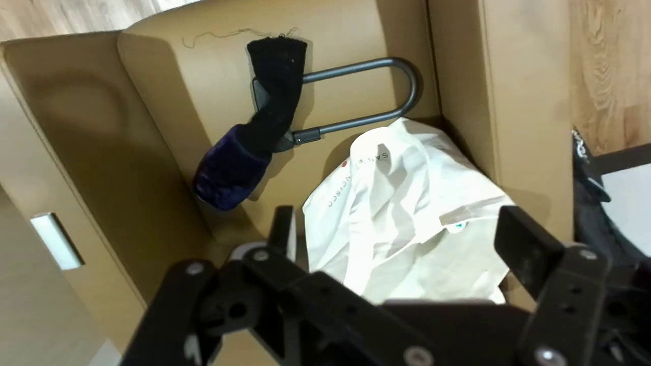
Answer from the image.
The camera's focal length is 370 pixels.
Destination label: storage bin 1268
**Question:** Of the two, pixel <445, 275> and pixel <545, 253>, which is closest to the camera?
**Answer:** Pixel <545, 253>

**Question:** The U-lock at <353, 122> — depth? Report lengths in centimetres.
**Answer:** 69.3 centimeters

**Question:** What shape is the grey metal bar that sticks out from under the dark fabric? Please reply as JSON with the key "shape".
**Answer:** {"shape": "U-shaped"}

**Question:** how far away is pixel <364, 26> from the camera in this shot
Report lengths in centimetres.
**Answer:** 62.7 centimeters

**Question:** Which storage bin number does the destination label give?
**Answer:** Bin 1268

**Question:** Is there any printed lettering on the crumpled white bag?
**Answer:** Yes, there is some printed lettering on the white bag.

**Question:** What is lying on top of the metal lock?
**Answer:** A dark piece of fabric

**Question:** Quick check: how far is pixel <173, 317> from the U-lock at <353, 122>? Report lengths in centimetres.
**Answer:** 62.8 centimeters

